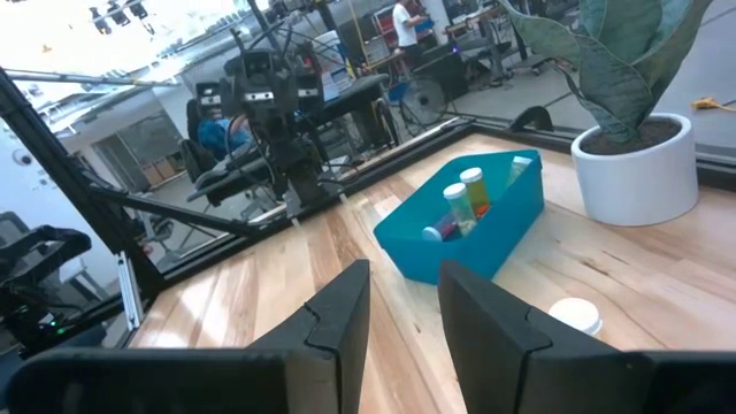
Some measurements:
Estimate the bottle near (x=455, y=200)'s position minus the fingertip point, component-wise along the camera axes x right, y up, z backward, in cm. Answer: (8.3, 2.7, -29.3)
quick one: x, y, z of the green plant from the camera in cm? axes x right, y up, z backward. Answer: (20.7, 13.0, -29.6)
